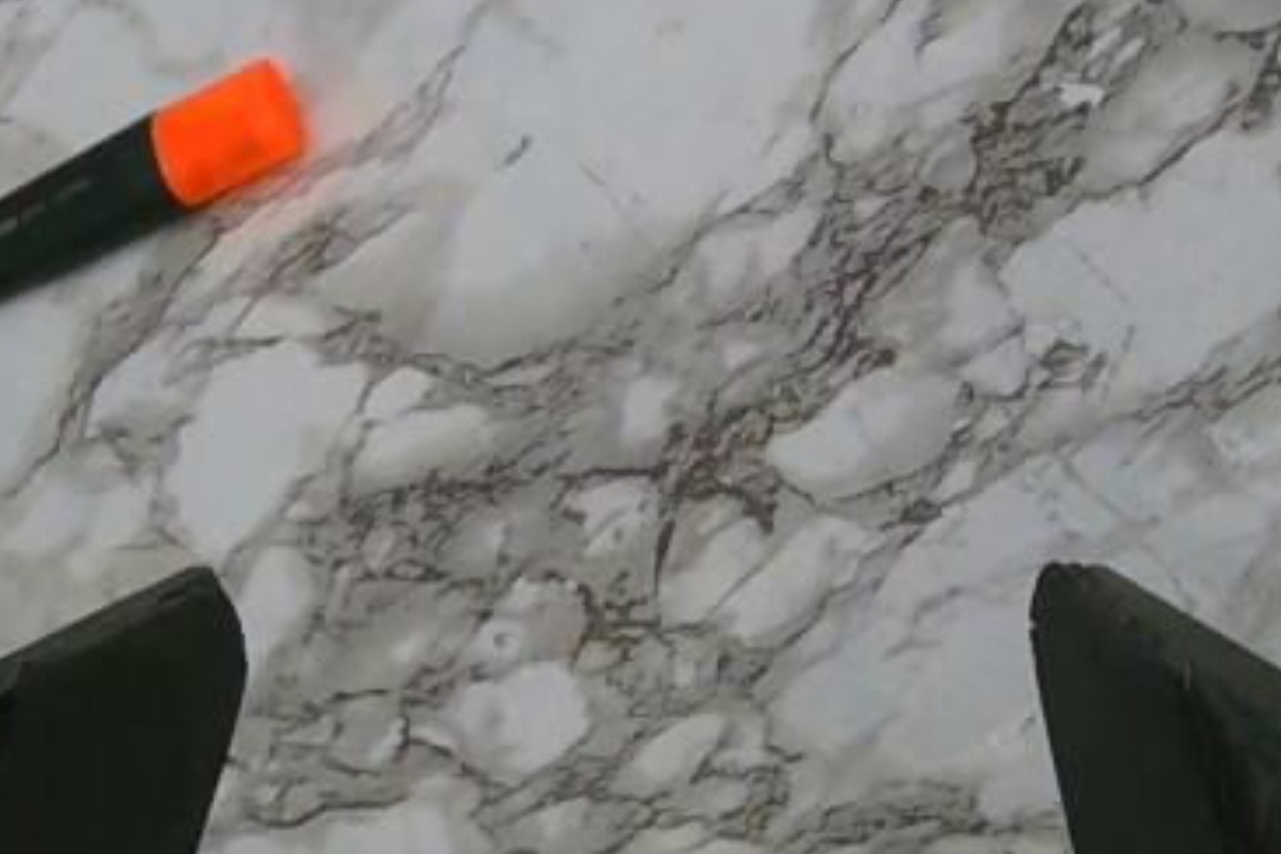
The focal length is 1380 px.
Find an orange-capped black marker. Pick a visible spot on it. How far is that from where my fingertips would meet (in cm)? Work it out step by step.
Where the fingertips would meet: pixel (635, 599), depth ≈ 14.9 cm
Orange-capped black marker: pixel (225, 131), depth ≈ 32.8 cm
Ahead = object depth − fingertip depth = 32.8 − 14.9 = 17.9 cm
Right of the fingertips ≈ -10.7 cm
Down from the fingertips ≈ -9.0 cm
Distance = √(ahead² + right² + down²) = √(17.9² + (-10.7)² + (-9.0)²) = 22.7 cm
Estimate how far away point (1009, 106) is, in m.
0.29
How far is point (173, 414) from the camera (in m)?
0.33
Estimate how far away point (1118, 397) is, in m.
0.27
